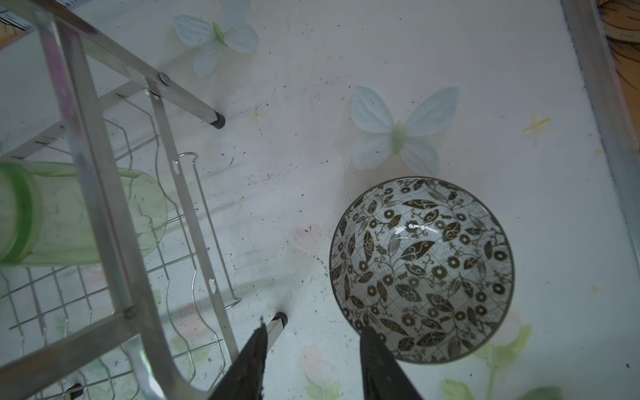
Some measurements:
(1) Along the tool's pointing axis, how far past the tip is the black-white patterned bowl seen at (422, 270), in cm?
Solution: 8.9
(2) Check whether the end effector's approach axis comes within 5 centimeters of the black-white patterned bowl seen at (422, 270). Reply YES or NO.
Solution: NO
